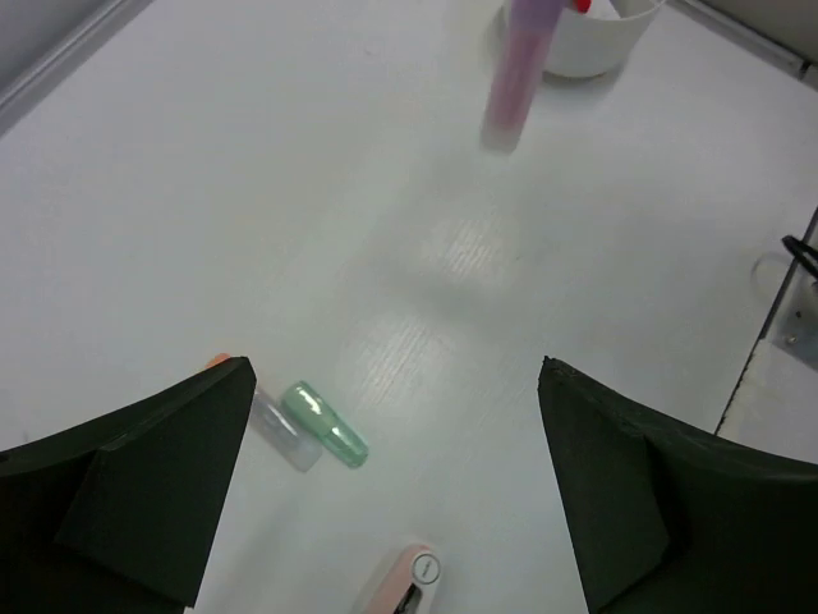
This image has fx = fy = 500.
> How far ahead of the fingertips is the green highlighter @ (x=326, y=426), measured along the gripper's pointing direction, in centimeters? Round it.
Close to 11 cm.
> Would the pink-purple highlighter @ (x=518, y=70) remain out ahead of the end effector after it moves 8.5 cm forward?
Yes.
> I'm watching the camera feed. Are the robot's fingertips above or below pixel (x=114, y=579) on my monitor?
In the picture, the robot's fingertips are above pixel (x=114, y=579).
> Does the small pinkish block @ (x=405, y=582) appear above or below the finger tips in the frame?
In the frame, the small pinkish block @ (x=405, y=582) is below the finger tips.
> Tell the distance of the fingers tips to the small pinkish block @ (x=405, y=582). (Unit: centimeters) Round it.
Distance is 29 cm.
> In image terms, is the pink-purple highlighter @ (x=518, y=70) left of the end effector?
No.
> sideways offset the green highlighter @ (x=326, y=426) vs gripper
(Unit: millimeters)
Probably 64 mm to the left.
